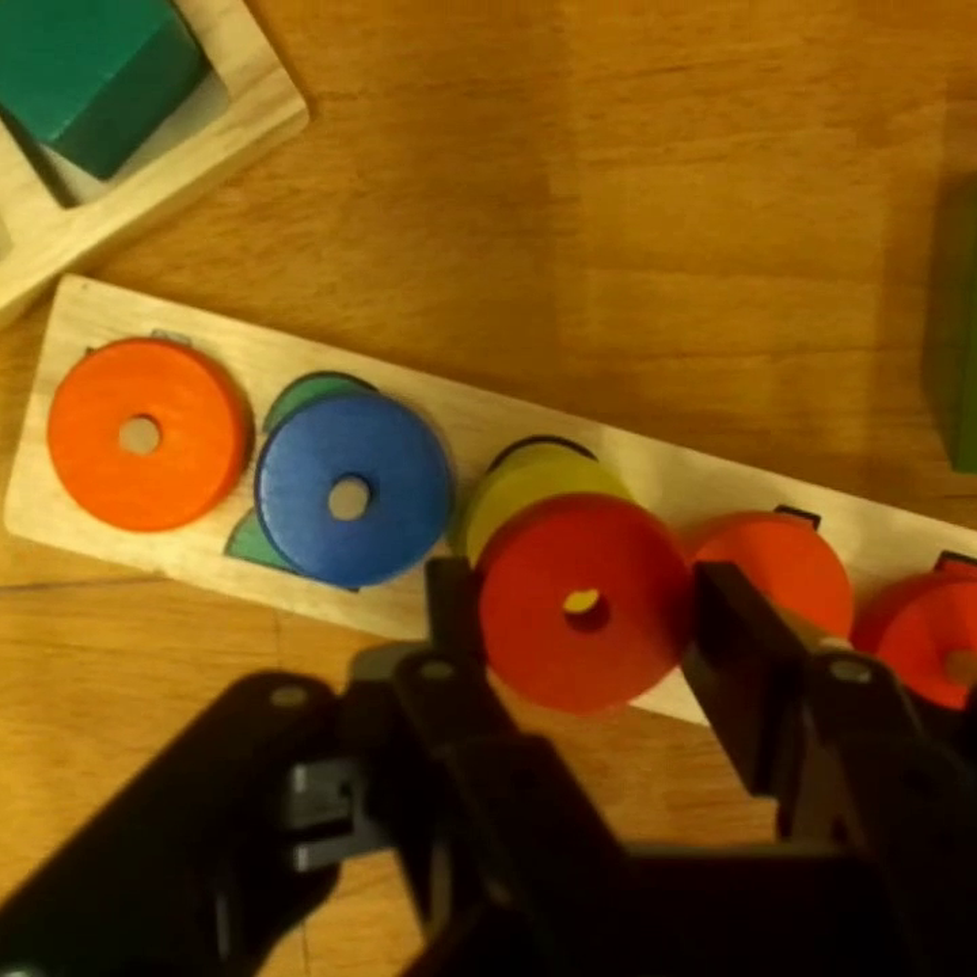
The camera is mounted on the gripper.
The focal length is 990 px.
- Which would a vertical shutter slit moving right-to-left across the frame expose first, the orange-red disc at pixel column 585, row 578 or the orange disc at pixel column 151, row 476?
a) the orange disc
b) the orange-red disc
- b
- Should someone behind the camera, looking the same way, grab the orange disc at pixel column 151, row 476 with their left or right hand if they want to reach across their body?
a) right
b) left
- a
